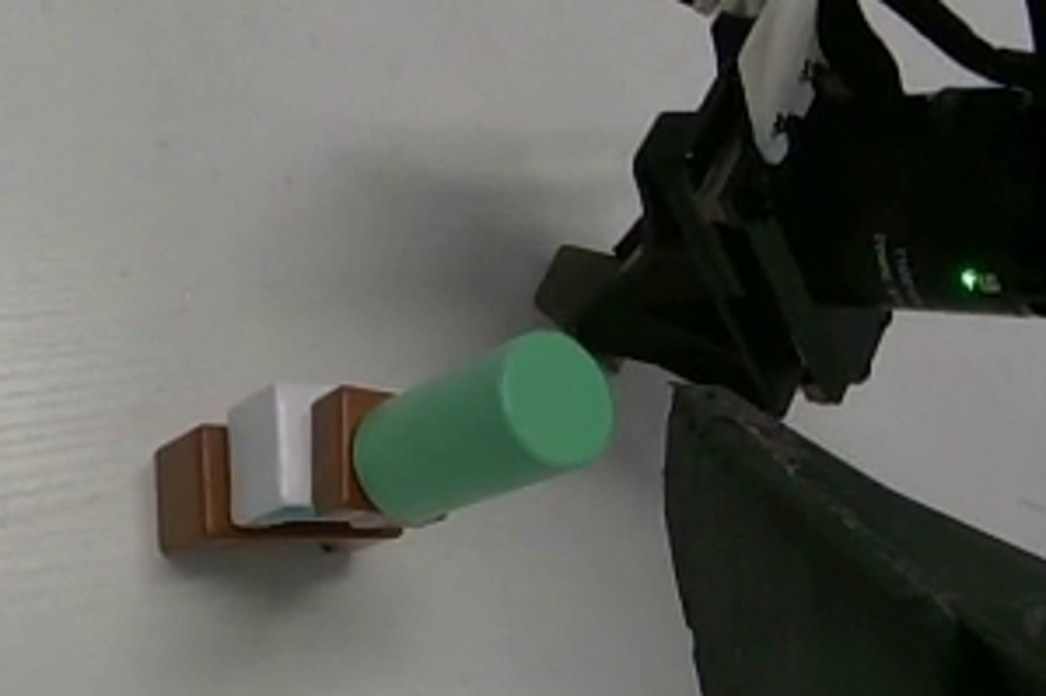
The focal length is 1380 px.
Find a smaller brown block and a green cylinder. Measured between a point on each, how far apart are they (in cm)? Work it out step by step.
Smaller brown block: pixel (194, 463), depth ≈ 35.7 cm
Green cylinder: pixel (519, 417), depth ≈ 27.4 cm
Offset across the image ≈ 7.6 cm
Depth offset = 35.7 - 27.4 = 8.3 cm
Total distance = sqrt(offset across the image^2 + depth offset^2) = sqrt(7.6^2 + 8.3^2) = 11.3 cm
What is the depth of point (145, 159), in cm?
40.8
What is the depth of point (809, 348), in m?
0.364
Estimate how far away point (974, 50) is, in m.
0.345
